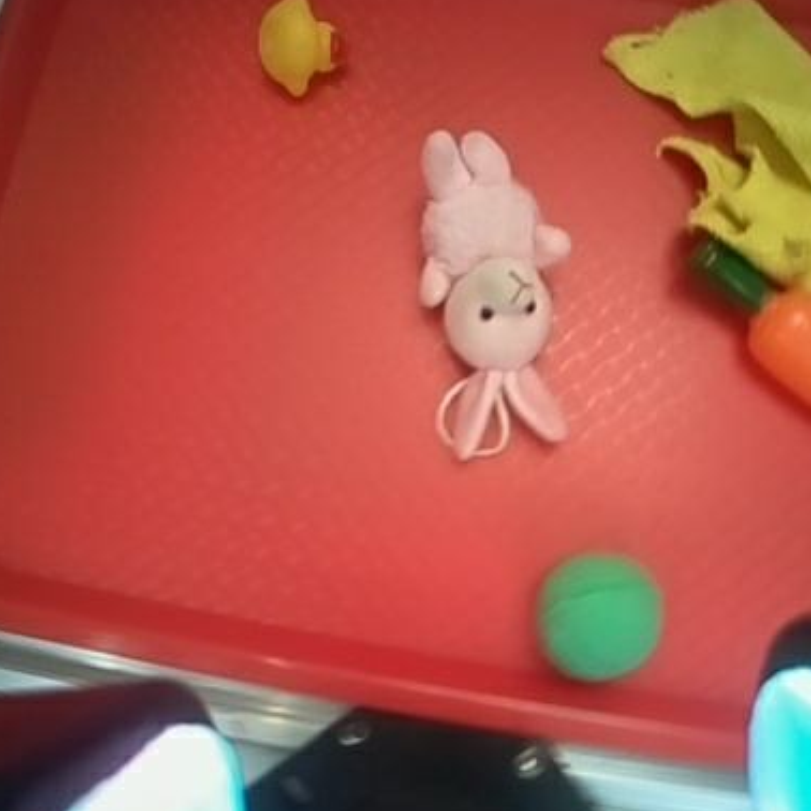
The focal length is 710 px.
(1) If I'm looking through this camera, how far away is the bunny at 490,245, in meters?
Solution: I'd estimate 0.233 m.
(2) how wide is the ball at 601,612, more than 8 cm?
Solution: no
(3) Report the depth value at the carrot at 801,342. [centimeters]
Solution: Roughly 23.5 cm.
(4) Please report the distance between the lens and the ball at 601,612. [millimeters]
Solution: It's 220 mm away.
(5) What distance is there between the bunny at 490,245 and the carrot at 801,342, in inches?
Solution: It comes to 4.3 in.
